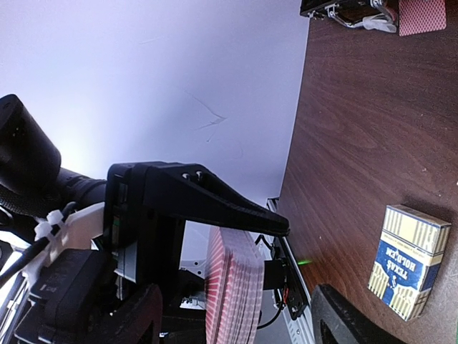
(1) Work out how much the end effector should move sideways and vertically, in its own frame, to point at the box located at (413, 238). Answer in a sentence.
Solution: It's 0.149 m right and 0.028 m down in the gripper's frame.
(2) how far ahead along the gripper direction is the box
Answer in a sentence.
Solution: That'd be 0.059 m.
